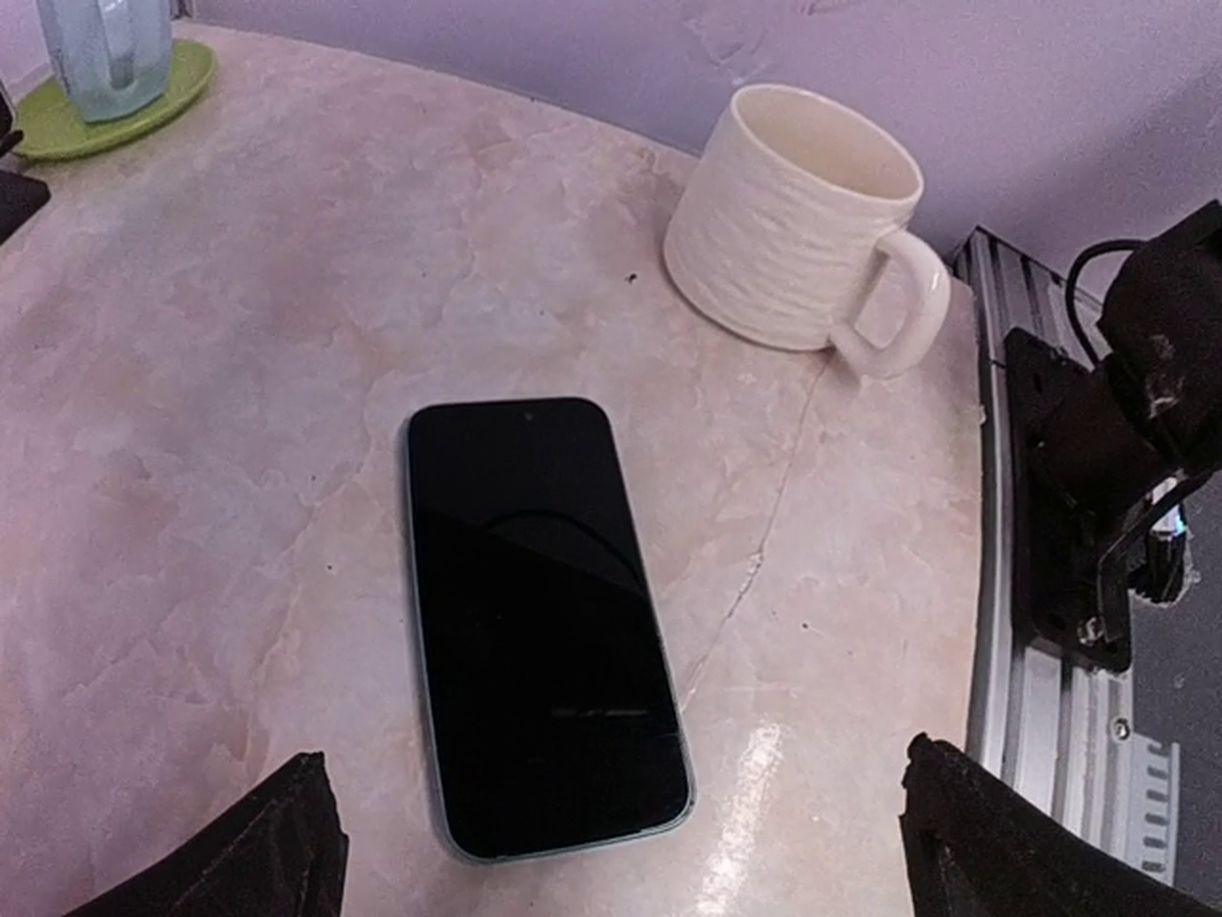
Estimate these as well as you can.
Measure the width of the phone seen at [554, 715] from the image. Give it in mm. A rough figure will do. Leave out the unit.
71
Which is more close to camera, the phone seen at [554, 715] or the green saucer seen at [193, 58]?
phone
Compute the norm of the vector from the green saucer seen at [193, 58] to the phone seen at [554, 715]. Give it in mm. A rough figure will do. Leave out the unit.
439
